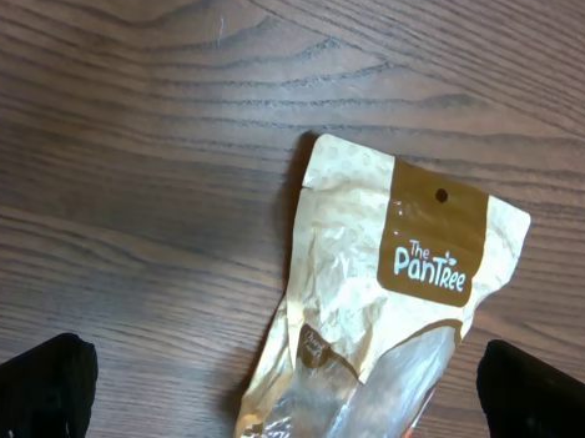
The remaining forward travel before the fingers are even with the crinkled tan pouch is 106mm.
In this image, the crinkled tan pouch sits on the gripper's right.
